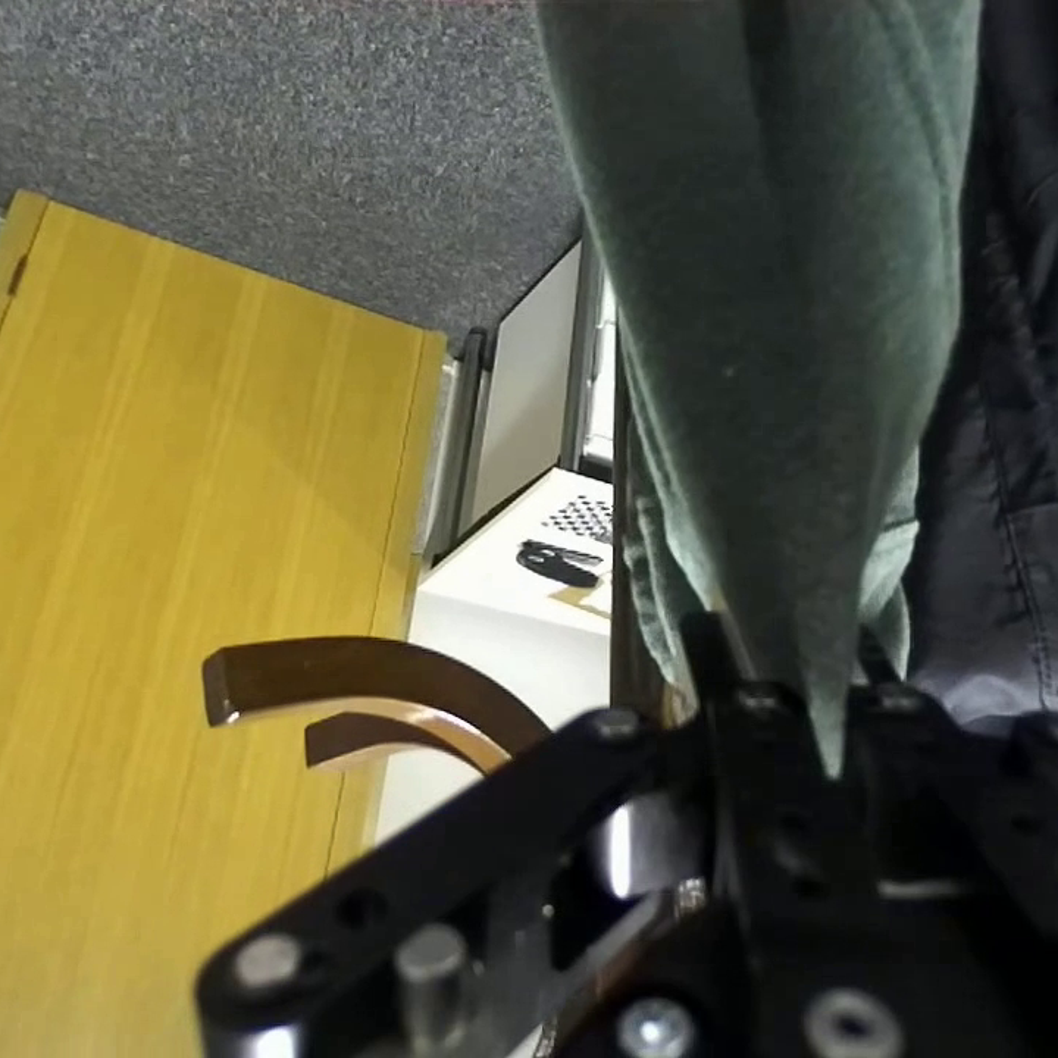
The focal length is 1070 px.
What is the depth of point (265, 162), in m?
2.129
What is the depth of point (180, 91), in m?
1.996
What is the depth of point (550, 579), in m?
1.970
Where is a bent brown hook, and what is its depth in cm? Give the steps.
Pixel: (419, 700)
Edge pixels: (205, 697), (527, 707)
Size in the image = sqrt((527 - 205)^2 + (707 - 697)^2) = 322 px
True size: about 8.5 cm
Depth = focal length * true size / size in the image = 1070 * 8.5 / 322 = 28.2 cm
